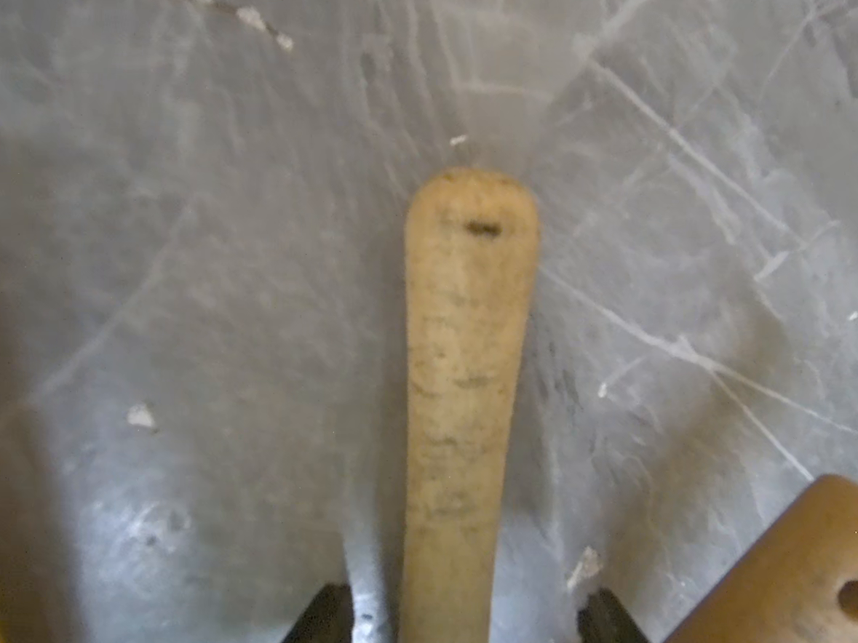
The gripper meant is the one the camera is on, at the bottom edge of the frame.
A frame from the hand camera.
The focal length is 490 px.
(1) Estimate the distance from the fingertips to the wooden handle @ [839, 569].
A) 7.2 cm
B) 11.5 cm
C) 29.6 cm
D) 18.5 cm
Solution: A
